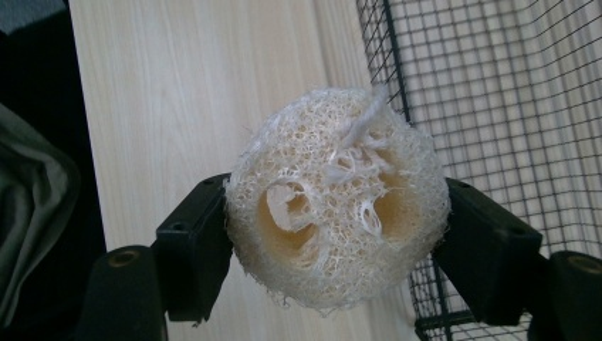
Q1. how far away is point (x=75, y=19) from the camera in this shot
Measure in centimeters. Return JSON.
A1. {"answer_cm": 27.0}

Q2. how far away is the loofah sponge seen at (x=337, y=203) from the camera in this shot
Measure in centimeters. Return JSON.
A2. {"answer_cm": 7.0}

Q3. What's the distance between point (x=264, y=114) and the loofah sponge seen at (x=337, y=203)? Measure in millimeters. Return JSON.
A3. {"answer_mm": 203}

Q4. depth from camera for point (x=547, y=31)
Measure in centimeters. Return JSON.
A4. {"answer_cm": 25.7}

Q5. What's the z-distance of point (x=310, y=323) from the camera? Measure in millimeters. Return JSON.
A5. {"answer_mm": 254}

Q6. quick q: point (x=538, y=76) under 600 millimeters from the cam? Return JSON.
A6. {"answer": true}

